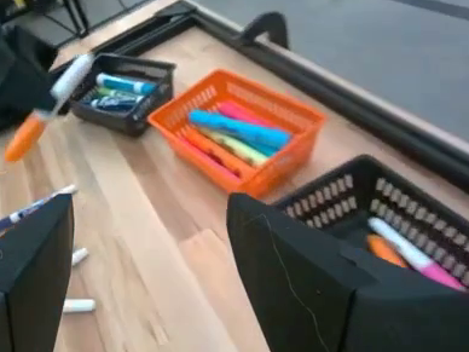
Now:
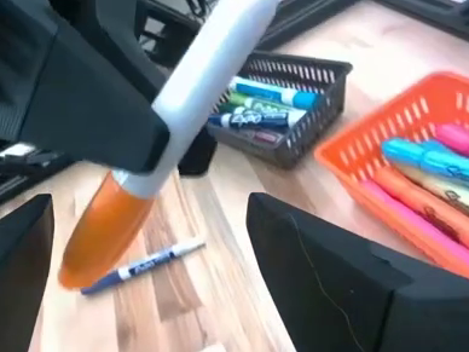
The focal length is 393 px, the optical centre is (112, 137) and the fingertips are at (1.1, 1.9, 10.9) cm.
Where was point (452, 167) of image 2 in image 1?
[222, 123]
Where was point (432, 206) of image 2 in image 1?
[211, 148]
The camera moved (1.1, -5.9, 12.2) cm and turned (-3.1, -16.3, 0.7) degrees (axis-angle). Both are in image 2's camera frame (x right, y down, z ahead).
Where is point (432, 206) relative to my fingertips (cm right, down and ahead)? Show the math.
Same point in image 1: (211, 148)
Lens distortion: small
Without the rotation = (211, 148) rotated by (3.1, 16.3, -0.7) degrees = (343, 125)
Parallax in x = 343 - 432 = -89 px
Pixels from centre = 343 - 112 = 231 px
Depth = (focal length × move right - pixels from centre × move ahead) / parallax = (393 × 1.1 - 231 × 12.2) / (-89) = (432.3 - 2818.2) / (-89) = -2385.9 / (-89) = 26.8 cm
Right of the camera ≈ 22.1 cm
Down from the camera ≈ 4.7 cm
From the fingertips = (right, down, depth) - fingertips = (22.1, 4.7, 26.8) - (1.1, 1.9, 10.9) = (21.0, 2.8, 15.9) cm
Between the fingers? no
